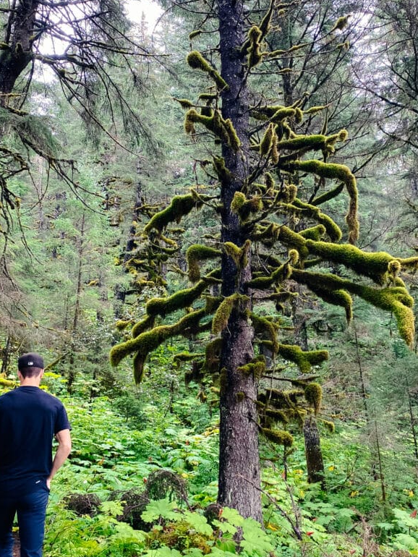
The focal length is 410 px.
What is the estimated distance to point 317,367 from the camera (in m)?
11.1

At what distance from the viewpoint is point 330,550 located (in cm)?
391

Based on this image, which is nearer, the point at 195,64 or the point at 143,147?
the point at 195,64

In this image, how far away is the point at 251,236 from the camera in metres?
5.35

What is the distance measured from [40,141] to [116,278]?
10455 mm

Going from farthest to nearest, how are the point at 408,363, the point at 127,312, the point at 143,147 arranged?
the point at 127,312
the point at 143,147
the point at 408,363

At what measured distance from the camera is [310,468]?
9392 millimetres

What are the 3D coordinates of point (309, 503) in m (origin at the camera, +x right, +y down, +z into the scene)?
(1.76, 3.94, 7.26)

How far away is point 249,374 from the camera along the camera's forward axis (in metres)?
5.04

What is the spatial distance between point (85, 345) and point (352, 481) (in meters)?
9.75

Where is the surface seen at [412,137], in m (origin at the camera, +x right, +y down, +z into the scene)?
(5.49, -3.81, 10.90)

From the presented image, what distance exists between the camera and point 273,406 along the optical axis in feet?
18.0

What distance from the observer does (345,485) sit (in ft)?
29.1

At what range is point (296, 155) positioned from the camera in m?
5.44

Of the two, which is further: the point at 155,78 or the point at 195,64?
the point at 155,78

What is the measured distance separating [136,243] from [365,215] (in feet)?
41.7

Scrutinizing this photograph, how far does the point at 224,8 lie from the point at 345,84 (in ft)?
10.6

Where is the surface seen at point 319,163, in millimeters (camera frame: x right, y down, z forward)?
(1503, -1560, 5552)

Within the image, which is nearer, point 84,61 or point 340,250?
point 340,250

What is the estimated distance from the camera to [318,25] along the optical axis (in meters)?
9.31

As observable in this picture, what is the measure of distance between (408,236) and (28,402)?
12.3 meters

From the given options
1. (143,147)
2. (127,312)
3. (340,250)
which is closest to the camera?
(340,250)

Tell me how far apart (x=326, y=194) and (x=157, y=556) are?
4599mm
